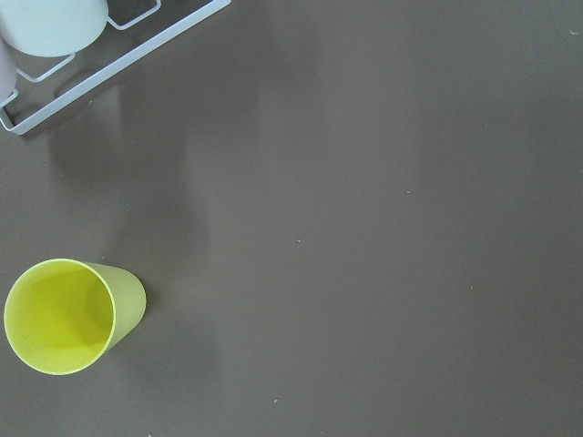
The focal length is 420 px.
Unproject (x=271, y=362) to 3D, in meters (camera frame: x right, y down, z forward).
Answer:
(-0.017, 0.119, 0.354)

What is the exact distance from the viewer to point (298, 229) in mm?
361

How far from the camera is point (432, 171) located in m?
0.360

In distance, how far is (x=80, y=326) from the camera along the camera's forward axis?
13.29 inches

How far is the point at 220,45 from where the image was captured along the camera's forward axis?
1.224ft

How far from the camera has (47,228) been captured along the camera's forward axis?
1.207 ft

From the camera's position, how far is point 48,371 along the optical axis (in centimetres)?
27.4

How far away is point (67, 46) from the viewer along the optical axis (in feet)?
0.940

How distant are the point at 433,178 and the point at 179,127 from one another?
0.222 m

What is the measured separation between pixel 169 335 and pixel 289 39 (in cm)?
27.5

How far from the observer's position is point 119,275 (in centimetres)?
32.3

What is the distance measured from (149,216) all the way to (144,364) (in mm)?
126

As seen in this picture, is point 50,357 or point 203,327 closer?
point 50,357

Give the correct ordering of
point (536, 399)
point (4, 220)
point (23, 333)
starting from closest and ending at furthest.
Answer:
point (23, 333), point (536, 399), point (4, 220)

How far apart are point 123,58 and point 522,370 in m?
0.428

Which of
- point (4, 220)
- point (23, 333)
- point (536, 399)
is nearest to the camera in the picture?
point (23, 333)

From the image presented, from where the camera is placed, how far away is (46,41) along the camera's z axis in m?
0.277

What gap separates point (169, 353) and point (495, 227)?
293 millimetres

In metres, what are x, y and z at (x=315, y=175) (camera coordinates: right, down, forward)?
(0.020, -0.039, 0.363)

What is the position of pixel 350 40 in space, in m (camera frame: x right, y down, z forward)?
(0.051, -0.158, 0.369)

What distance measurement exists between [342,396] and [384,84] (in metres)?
0.267

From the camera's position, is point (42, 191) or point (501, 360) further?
point (42, 191)

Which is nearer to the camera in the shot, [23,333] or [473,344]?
[23,333]
